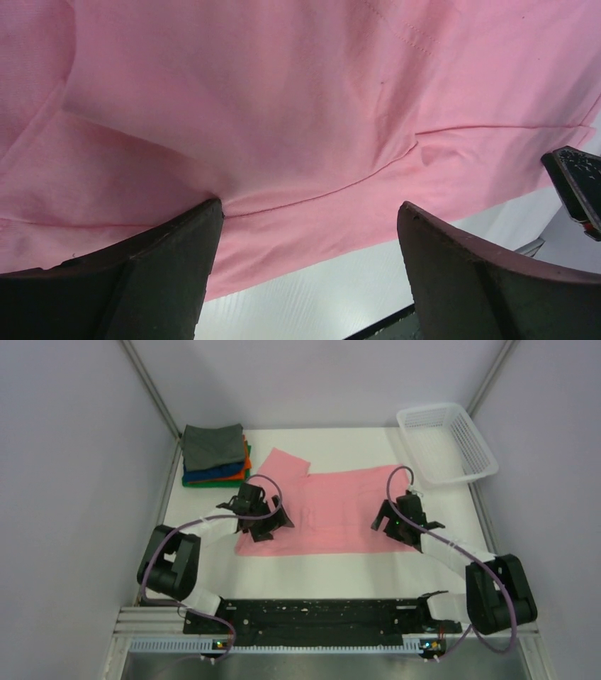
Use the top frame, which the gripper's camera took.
Quick check: fingertips to the hem at x=319, y=195, along the approach axis, how far? Tell me briefly.
1.1 inches or so.
sideways offset the hem at x=319, y=195 vs gripper
Tell me briefly.
Around 0.3 inches right.
